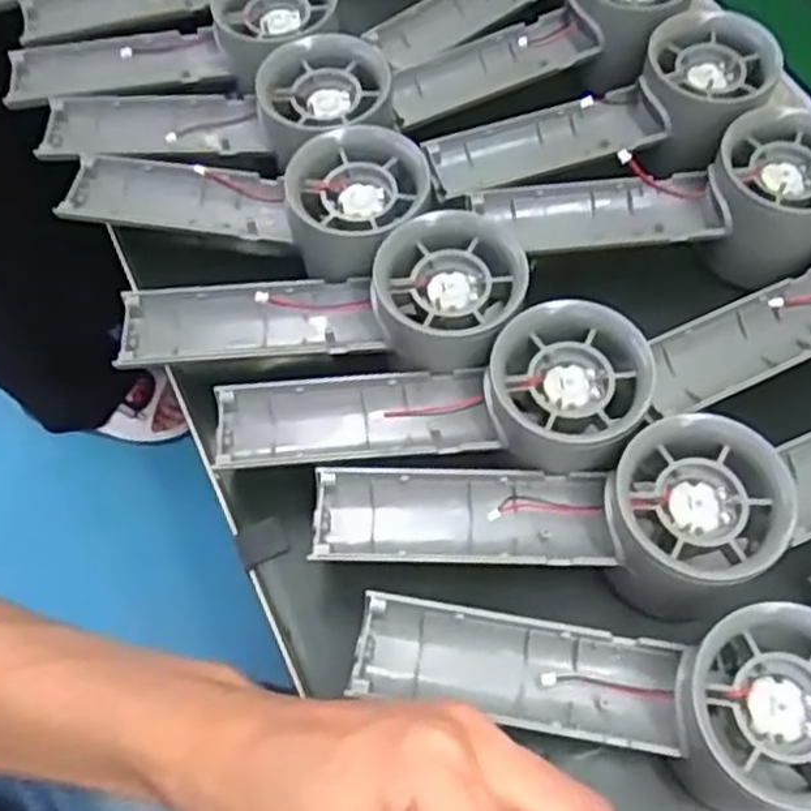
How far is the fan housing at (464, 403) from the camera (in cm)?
30.3
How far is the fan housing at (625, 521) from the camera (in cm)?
28.1
